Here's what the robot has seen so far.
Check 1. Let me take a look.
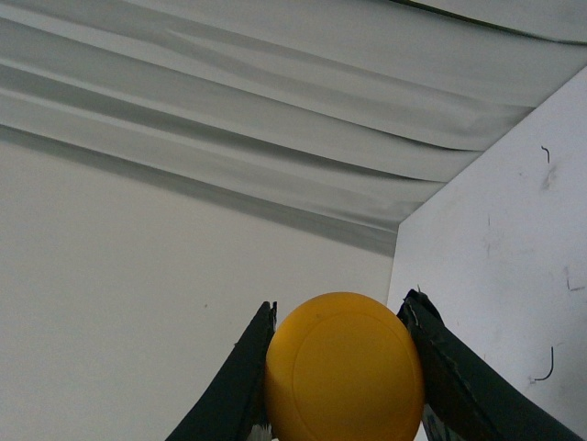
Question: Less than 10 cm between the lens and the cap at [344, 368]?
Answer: yes

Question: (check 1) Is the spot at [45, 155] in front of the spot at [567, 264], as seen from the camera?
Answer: no

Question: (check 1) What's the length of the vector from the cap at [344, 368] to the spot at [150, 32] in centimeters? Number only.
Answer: 53.8

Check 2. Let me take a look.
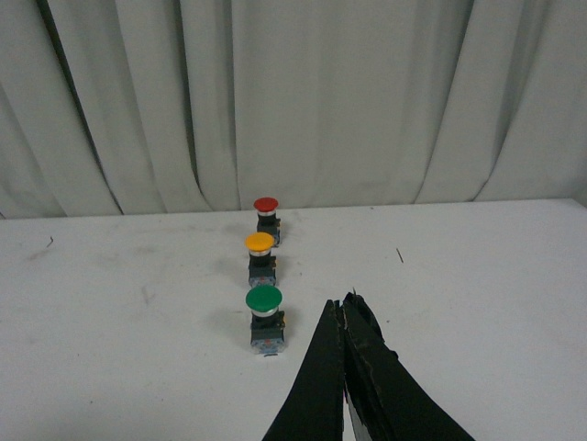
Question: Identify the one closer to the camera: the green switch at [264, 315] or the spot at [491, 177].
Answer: green switch at [264, 315]

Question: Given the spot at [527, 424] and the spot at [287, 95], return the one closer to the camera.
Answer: spot at [527, 424]

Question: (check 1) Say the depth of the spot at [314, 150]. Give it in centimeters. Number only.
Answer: 67.9

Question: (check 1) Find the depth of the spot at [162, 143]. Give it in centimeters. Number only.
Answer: 75.0

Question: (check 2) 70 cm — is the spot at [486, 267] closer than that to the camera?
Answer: yes

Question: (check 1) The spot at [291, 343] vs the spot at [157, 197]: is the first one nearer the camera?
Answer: yes

